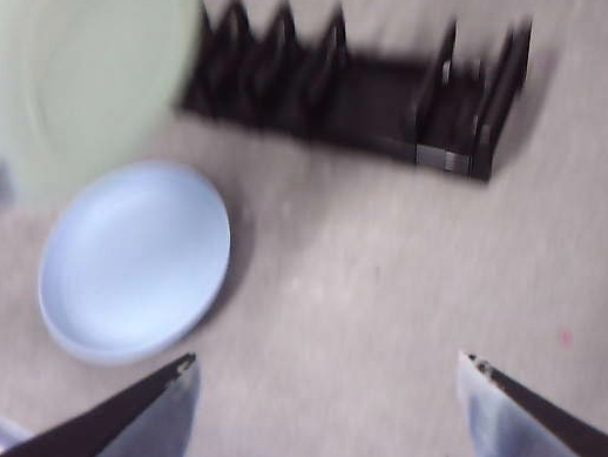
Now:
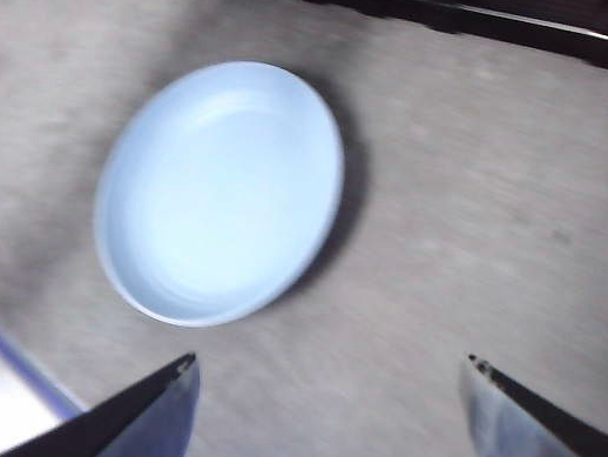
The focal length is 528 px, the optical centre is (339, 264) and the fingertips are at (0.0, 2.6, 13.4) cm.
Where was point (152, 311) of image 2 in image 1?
[86, 352]
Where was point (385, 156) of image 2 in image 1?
[263, 226]
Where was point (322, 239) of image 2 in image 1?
[220, 285]
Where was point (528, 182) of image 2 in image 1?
[356, 237]
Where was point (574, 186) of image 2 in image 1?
[384, 238]
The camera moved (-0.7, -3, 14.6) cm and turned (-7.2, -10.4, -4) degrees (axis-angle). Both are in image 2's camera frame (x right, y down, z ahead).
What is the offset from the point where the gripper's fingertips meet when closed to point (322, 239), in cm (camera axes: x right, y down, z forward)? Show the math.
Match in image 1: (220, 285)
Lens distortion: small
With the camera's turn undone = (220, 285) rotated by (7.2, 10.4, 4) degrees = (319, 214)
Disparity in y = 214 - 239 = -25 px
Pixels from centre = 214 - 264 = -50 px
Depth = (focal length * move down - pixels from centre * move ahead) / disparity = (528 * (-3) - (-50) * 14.6) / (-25) = (-1584 - (-730)) / (-25) = -854 / (-25) = 34.2 cm
Right of the camera = (x - centre x) * depth / focal length = (322 - 339) * 34.2 / 528 = -1.1 cm
Down from the camera = (y - centre y) * depth / focal length = (239 - 264) * 34.2 / 528 = -1.6 cm
Offset = (right, down, depth) - fingertips = (-1.1, -1.6, 34.2) - (0.0, 2.6, 13.4) = (-1.1, -4.2, 20.8) cm
Between the fingers? no
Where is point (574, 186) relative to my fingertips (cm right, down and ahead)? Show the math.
Match in image 1: (384, 238)
Lens distortion: small
With the camera's turn undone = (384, 238) rotated by (7.2, 10.4, 4) degrees = (489, 175)
Disparity in x = 489 - 574 = -85 px
Pixels from centre = 489 - 339 = 150 px
Depth = (focal length * move right - pixels from centre * move ahead) / disparity = (528 * (-0.7) - 150 * 14.6) / (-85) = (-369.6 - 2190) / (-85) = -2559.6 / (-85) = 30.1 cm
Right of the camera = (x - centre x) * depth / focal length = (574 - 339) * 30.1 / 528 = 13.4 cm
Down from the camera = (y - centre y) * depth / focal length = (186 - 264) * 30.1 / 528 = -4.4 cm
Offset = (right, down, depth) - fingertips = (13.4, -4.4, 30.1) - (0.0, 2.6, 13.4) = (13.4, -7.0, 16.7) cm
Between the fingers? no
